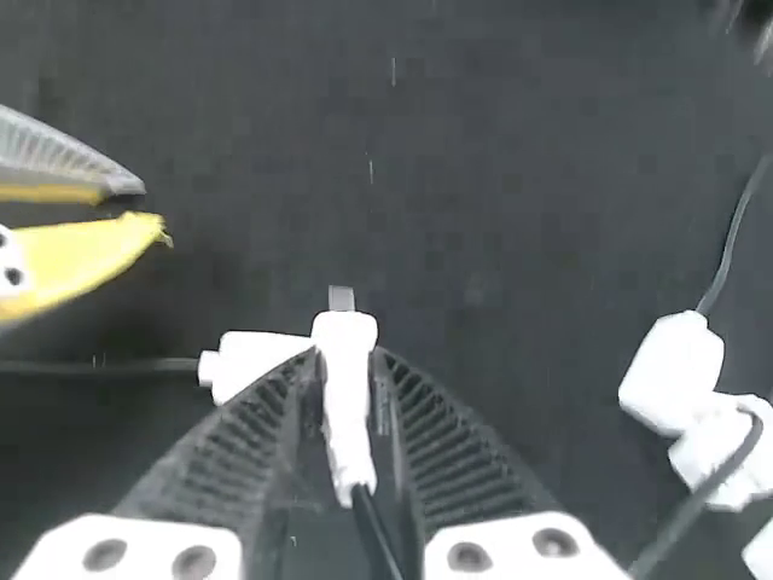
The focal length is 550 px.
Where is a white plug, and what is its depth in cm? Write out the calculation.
Position in the image: (669, 381)
Edges: (649, 427), (704, 317)
Size in pixels = sqrt((704 - 649)^2 + (427 - 317)^2) = 123 px
Real size: about 5.6 cm
Depth = focal length * real size / size in pixels = 550 * 5.6 / 123 = 25.0 cm
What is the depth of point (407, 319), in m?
0.246
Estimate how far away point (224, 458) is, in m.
0.084
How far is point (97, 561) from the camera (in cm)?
6.8
